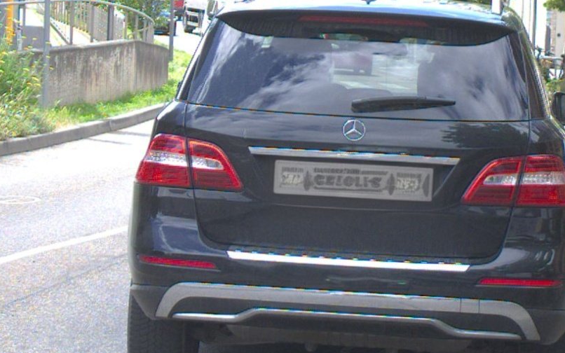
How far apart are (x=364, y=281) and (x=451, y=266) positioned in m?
0.37

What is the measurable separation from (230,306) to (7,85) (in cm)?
1621

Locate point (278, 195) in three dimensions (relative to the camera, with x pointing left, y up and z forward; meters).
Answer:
(0.02, -0.07, 9.29)

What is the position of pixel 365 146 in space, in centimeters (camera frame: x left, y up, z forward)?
(-32, 11, 929)

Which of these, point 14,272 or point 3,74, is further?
point 3,74

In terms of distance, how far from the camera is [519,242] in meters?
9.30

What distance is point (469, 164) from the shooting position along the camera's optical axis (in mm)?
9239

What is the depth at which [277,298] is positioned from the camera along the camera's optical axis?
30.4 feet

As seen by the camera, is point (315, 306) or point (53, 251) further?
point (53, 251)

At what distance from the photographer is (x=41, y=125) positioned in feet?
88.1

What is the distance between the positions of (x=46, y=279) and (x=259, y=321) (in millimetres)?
5146

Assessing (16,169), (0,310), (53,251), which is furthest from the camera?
(16,169)

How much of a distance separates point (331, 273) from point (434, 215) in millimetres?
456

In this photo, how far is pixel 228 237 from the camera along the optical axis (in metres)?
9.40

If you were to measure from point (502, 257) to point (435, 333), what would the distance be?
15.3 inches

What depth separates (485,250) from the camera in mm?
9278

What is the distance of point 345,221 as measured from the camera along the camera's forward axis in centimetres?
929

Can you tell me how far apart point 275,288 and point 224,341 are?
92cm

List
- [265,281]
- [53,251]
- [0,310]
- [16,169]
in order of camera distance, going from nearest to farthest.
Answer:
[265,281]
[0,310]
[53,251]
[16,169]

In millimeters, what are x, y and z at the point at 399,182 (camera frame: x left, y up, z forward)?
(-449, -22, 9315)

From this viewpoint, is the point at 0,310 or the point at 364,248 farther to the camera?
the point at 0,310

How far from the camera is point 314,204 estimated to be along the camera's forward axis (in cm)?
928

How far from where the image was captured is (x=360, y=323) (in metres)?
9.21
